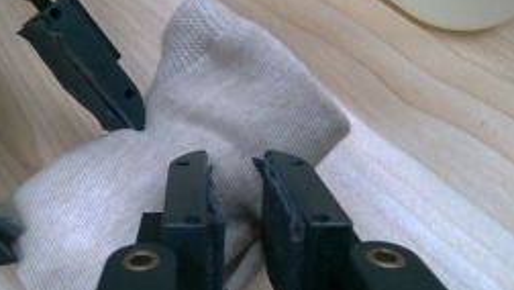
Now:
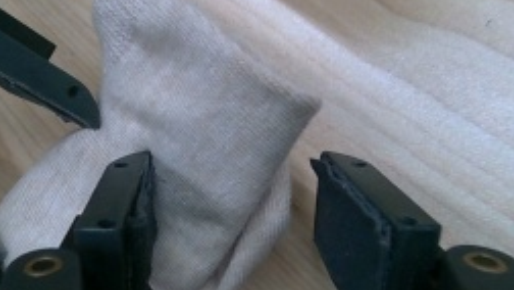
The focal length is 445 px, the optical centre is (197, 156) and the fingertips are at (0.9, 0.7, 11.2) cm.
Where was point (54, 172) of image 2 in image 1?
[89, 157]
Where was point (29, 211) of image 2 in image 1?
[58, 190]
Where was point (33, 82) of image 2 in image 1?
[100, 75]
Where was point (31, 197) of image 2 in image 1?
[61, 178]
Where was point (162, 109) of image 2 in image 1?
[219, 112]
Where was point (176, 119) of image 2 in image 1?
[233, 122]
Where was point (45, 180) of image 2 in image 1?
[79, 164]
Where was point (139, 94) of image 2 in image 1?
[197, 99]
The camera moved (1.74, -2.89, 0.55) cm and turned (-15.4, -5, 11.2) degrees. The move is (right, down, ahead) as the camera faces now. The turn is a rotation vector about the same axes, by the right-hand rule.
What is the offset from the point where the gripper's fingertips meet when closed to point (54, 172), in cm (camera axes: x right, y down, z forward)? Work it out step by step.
Match in image 1: (89, 157)
Lens distortion: small
Without the rotation = (89, 157) rotated by (15.4, 5, -11.2) degrees = (117, 54)
Shift in y = 54 - 172 = -118 px
Pixels from centre = 54 - 156 = -102 px
Depth = (focal length · move down - pixels from centre · move ahead) / shift = (445 · (-2.89) - (-102) · 0.55) / (-118) = (-1286.05 - (-56.1)) / (-118) = -1229.95 / (-118) = 10.4 cm
Right of the camera = (x - centre x) · depth / focal length = (54 - 197) · 10.4 / 445 = -3.3 cm
Down from the camera = (y - centre y) · depth / focal length = (172 - 156) · 10.4 / 445 = 0.4 cm
From the fingertips = (right, down, depth) - fingertips = (-3.3, 0.4, 10.4) - (0.9, 0.7, 11.2) = (-4.2, -0.3, -0.8) cm
Is that point where the fingertips would close? maybe
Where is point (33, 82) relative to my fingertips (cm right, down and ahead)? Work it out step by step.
Match in image 1: (100, 75)
Lens distortion: small
Without the rotation = (100, 75) rotated by (15.4, 5, -11.2) degrees = (107, -36)
Shift in y = -36 - 82 = -118 px
Pixels from centre = -36 - 156 = -192 px
Depth = (focal length · move down - pixels from centre · move ahead) / shift = (445 · (-2.89) - (-192) · 0.55) / (-118) = (-1286.05 - (-105.6)) / (-118) = -1180.45 / (-118) = 10.0 cm
Right of the camera = (x - centre x) · depth / focal length = (33 - 197) · 10.0 / 445 = -3.7 cm
Down from the camera = (y - centre y) · depth / focal length = (82 - 156) · 10.0 / 445 = -1.7 cm
From the fingertips = (right, down, depth) - fingertips = (-3.7, -1.7, 10.0) - (0.9, 0.7, 11.2) = (-4.6, -2.4, -1.2) cm
Is that point where the fingertips would close? no
